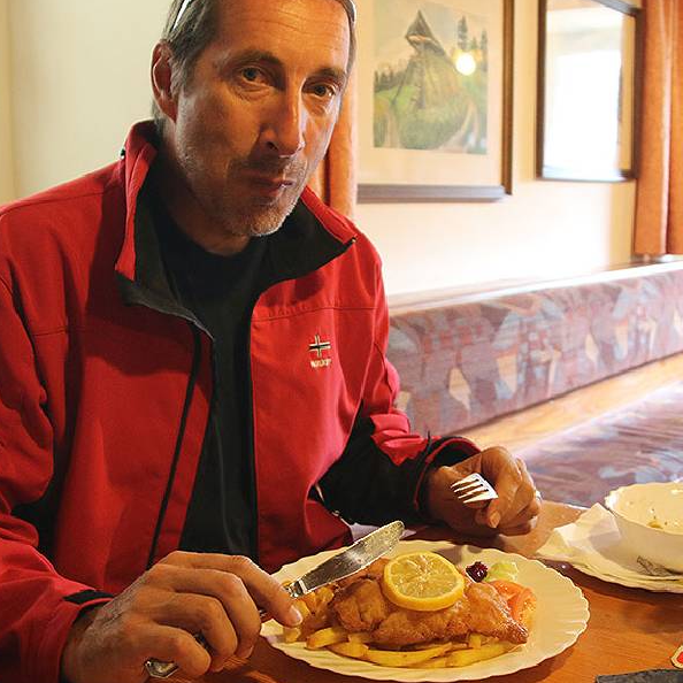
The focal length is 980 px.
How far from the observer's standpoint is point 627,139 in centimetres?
448

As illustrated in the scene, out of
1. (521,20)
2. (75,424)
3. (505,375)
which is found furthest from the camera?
(521,20)

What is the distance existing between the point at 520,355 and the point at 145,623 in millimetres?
2396

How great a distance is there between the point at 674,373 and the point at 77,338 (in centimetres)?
371

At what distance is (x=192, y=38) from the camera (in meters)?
1.32

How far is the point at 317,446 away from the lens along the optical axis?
1.41 metres

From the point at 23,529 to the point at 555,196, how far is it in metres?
3.19

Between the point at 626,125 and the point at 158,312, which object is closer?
the point at 158,312

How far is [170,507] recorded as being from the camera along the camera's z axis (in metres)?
1.26

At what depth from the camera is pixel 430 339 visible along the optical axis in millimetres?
2676

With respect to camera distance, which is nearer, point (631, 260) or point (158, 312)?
point (158, 312)

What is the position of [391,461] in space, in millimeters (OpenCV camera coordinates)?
(75, 180, 1461)

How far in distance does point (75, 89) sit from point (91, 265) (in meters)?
1.53

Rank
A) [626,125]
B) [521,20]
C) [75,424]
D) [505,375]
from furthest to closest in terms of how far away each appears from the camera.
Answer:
[626,125] → [521,20] → [505,375] → [75,424]

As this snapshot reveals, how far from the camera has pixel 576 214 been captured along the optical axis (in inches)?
162

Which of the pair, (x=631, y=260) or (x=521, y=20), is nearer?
(x=521, y=20)

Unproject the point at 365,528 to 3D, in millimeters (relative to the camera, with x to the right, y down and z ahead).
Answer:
(52, 413, 2152)

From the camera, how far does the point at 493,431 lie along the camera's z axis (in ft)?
10.2

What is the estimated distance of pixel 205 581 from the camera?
0.86 meters

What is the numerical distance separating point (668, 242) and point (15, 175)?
3.09m

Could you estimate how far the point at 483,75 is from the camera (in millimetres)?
3389

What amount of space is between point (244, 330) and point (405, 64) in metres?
1.90

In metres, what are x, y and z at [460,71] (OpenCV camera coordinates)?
(0.40, -0.90, 3.27)
